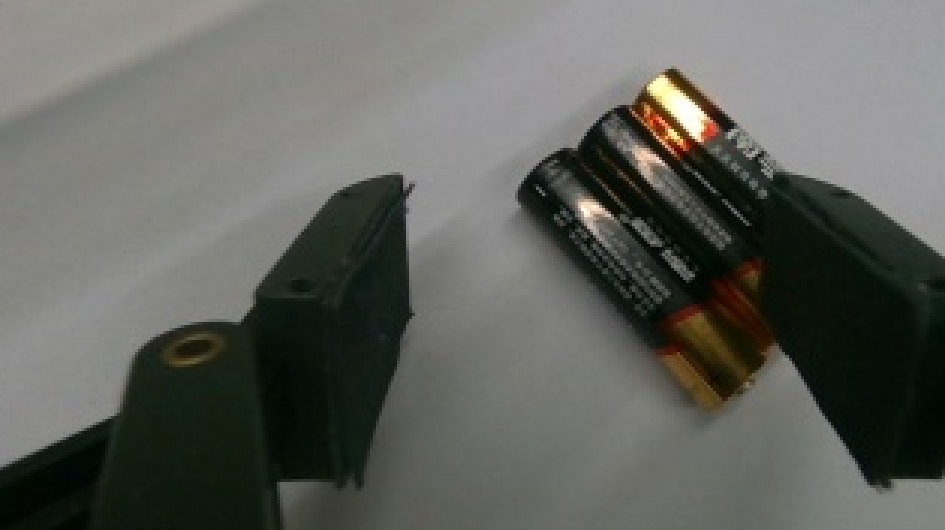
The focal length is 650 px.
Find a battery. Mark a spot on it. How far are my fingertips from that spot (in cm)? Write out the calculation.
Where the fingertips would meet: at (580, 221), depth ≈ 11.2 cm
Battery: at (708, 353), depth ≈ 10.8 cm
Forward = object depth − fingertip depth = 10.8 − 11.2 = -0.4 cm
Right of the fingertips ≈ 2.1 cm
Down from the fingertips ≈ 2.2 cm
Straight-line distance = √(forward² + right² + down²) = √((-0.4)² + 2.1² + 2.2²) = 3.1 cm
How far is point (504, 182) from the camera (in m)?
0.124
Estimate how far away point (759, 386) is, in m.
0.113
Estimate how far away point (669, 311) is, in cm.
11.0
